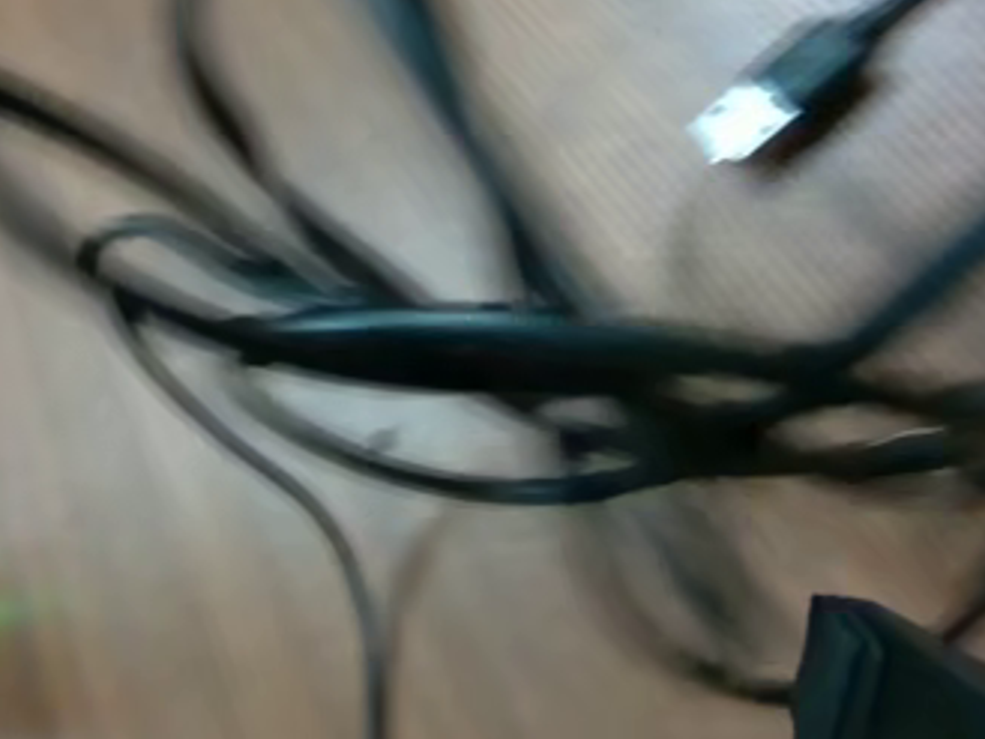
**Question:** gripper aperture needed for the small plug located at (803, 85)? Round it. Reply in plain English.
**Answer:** I'd estimate 2 cm.

